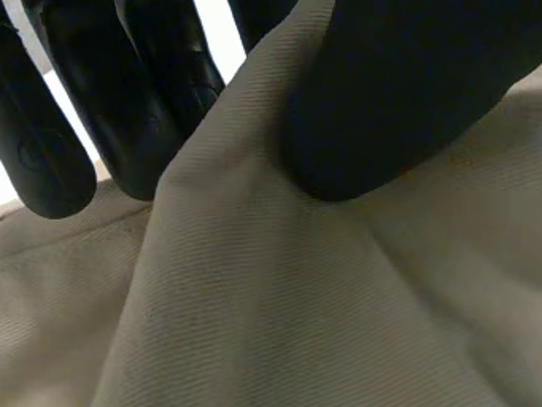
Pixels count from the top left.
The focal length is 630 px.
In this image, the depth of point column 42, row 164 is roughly 122 millimetres.
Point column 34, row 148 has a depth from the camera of 122 millimetres.
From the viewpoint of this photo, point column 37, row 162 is 122 millimetres away.
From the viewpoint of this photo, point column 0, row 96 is 122 millimetres away.
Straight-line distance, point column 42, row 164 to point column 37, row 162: 1 millimetre.
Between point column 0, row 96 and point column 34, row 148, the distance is 13 millimetres.
